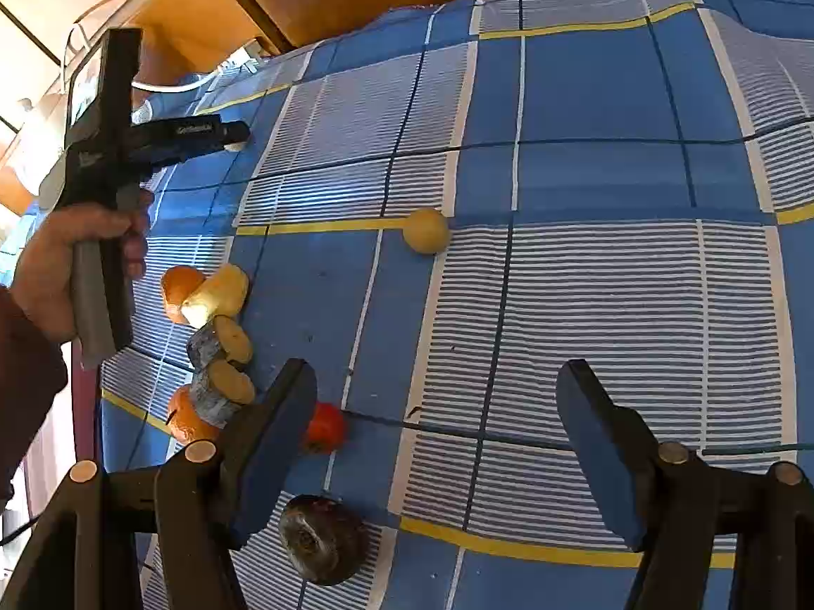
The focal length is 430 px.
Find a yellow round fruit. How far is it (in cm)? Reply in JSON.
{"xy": [425, 230], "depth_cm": 22.2}
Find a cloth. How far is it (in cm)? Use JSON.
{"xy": [621, 151], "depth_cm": 21.2}
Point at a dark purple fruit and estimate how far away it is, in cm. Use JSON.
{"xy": [323, 538], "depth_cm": 15.4}
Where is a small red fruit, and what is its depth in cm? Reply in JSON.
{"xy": [325, 427], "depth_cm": 18.5}
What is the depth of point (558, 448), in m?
0.161
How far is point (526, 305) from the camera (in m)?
0.197
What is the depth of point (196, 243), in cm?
31.7
